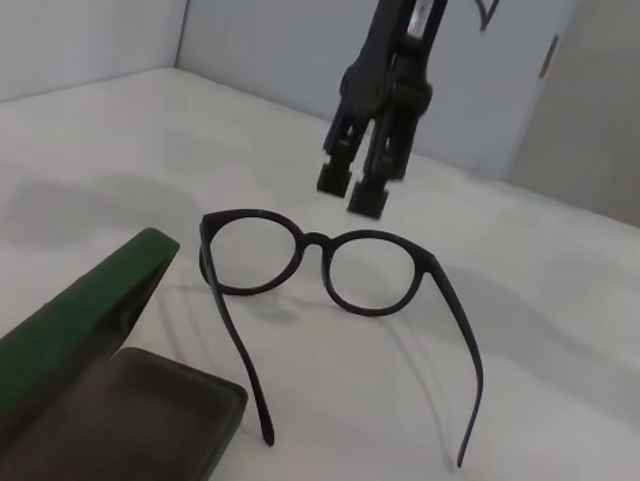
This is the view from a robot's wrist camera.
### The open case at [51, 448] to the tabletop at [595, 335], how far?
39.5 cm or so.

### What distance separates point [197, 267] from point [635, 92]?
roughly 150.7 cm

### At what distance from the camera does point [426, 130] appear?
About 89.0 cm from the camera.

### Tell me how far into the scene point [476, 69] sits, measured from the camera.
Close to 85.8 cm.

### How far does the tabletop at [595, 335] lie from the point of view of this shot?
I'd say 58.8 cm.

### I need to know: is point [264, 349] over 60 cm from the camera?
No.

